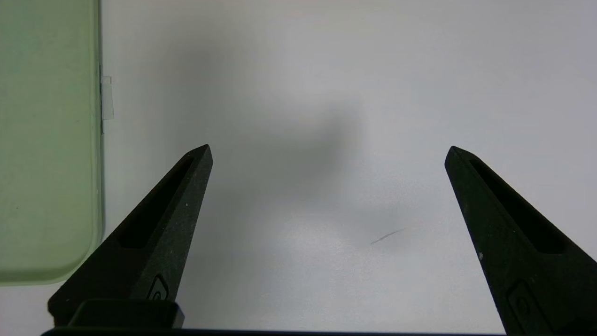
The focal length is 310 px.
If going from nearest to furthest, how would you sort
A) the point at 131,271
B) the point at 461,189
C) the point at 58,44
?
1. the point at 131,271
2. the point at 461,189
3. the point at 58,44

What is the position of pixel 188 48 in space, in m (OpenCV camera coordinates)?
(-0.079, -0.086, 0.219)

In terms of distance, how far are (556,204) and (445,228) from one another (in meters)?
0.090

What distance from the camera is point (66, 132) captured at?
0.212m

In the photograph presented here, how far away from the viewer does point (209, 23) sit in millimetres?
220

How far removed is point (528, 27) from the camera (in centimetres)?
23.2

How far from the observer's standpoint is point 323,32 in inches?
8.81

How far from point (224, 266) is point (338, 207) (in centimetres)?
9.2

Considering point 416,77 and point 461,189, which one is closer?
point 461,189

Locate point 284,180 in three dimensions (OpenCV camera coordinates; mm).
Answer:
(-10, 9, 220)

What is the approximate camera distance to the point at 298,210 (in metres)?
0.220

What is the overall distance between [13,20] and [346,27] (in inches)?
9.12

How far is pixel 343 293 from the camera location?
0.722 feet

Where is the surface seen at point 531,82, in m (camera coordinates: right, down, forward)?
(0.178, -0.066, 0.230)

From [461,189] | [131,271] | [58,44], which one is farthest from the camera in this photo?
[58,44]

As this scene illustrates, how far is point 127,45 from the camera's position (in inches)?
8.52

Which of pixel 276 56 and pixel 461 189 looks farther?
pixel 276 56

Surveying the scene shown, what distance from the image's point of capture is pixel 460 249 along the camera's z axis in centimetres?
22.5

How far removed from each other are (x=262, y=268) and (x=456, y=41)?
22.2cm

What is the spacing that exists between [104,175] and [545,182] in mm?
325

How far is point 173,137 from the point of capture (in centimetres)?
21.7

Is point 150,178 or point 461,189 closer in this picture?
point 461,189

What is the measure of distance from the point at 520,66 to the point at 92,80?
0.315m
